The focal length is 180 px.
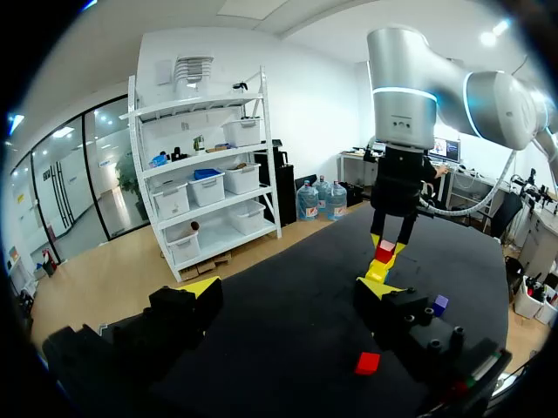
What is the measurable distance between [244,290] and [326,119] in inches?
101.36

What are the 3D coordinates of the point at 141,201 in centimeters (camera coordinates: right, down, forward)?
(-229.4, -17.7, 222.2)

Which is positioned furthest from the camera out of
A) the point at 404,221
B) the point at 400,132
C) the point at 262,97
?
the point at 262,97

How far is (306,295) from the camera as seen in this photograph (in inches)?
14.25

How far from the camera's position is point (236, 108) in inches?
65.14

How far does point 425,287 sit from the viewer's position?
31.3 centimetres

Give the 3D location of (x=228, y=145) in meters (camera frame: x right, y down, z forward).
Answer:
(-0.478, -0.548, 1.378)

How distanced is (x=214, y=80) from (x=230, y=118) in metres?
0.47

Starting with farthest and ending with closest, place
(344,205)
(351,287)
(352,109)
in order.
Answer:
(352,109) → (344,205) → (351,287)

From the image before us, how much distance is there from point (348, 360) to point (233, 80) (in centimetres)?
214.9

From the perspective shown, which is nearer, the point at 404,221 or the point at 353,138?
the point at 404,221

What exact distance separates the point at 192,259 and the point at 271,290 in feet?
4.12

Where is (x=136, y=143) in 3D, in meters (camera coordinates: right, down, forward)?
(-1.031, -0.476, 0.870)

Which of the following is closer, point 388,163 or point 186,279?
point 388,163

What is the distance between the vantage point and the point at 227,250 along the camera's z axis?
162.5 cm

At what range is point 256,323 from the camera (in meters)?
0.30

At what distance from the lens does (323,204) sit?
85.55 inches

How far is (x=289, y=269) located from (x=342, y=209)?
5.867ft

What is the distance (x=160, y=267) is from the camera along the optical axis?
1.44 m

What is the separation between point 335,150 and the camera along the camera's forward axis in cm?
261.9

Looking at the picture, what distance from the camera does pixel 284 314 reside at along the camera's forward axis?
319 mm

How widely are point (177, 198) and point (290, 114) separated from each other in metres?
1.62

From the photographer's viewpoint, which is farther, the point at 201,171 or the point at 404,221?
the point at 201,171
